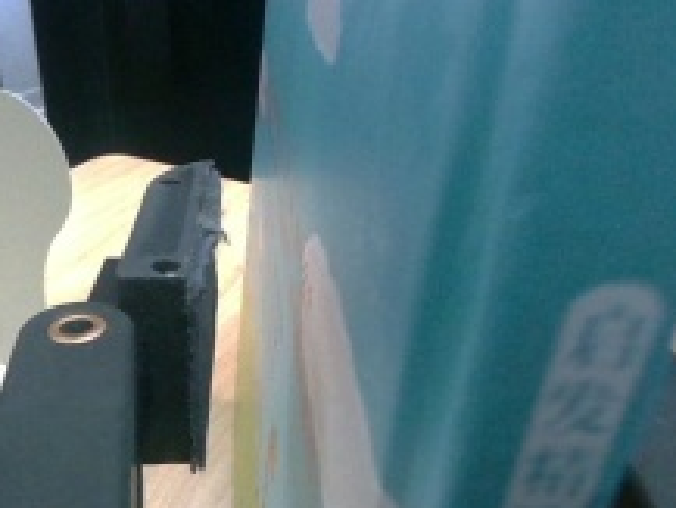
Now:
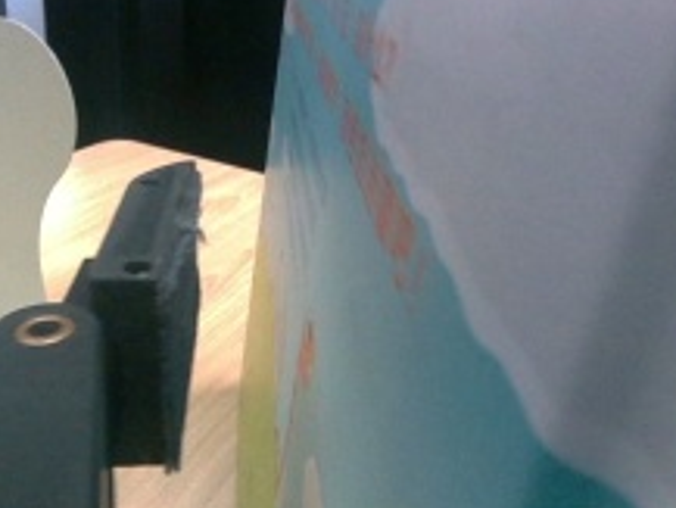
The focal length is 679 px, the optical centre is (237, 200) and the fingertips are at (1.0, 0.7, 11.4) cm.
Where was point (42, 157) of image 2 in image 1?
[41, 204]
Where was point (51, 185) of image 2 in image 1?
[51, 230]
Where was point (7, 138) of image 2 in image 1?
[7, 186]
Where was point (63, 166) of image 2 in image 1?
[62, 208]
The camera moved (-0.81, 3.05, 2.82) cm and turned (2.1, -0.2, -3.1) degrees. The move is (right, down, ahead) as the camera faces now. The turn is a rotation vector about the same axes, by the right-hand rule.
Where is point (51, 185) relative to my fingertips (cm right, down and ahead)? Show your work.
In image 1: (51, 230)
Lens distortion: small
Corrected for the turn = (51, 230) rotated by (-2.1, 0.2, 3.1) degrees = (51, 245)
Shift in y = 245 − 185 = 60 px
Pixels from centre = 245 − 200 = 45 px
Depth = (focal length × move down − pixels from centre × move ahead) ÷ shift = (679 × 3.05 − 45 × 2.82) ÷ 60 = (2070.95 − 126.9) ÷ 60 = 1944.05 ÷ 60 = 32.4 cm
Right of the camera = (x − centre x) × depth ÷ focal length = (51 − 237) × 32.4 ÷ 679 = -8.9 cm
Down from the camera = (y − centre y) × depth ÷ focal length = (185 − 200) × 32.4 ÷ 679 = -0.7 cm
Offset = (right, down, depth) − fingertips = (-8.9, -0.7, 32.4) − (1.0, 0.7, 11.4) = (-9.9, -1.4, 21.0) cm
If I closed now, would that point be between the fingertips? no
